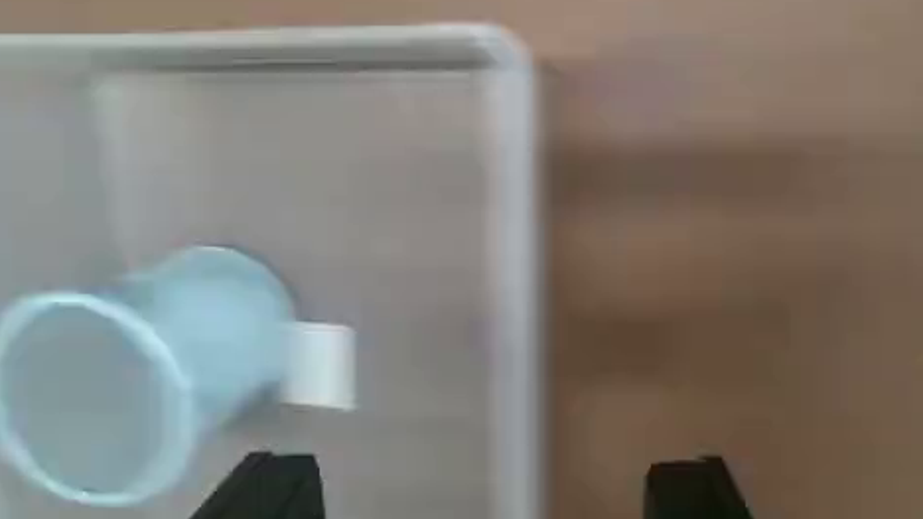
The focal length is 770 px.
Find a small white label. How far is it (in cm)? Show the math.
Position in the image: (316, 364)
Edges: (287, 362), (355, 369)
Size in the image = √((355 - 287)² + (369 - 362)²) = 68 px
True size ≈ 3.7 cm
Depth = focal length × true size / size in the image = 770 × 3.7 / 68 = 41.9 cm
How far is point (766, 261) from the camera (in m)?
0.353
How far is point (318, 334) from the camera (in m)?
0.388
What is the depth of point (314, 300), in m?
0.385
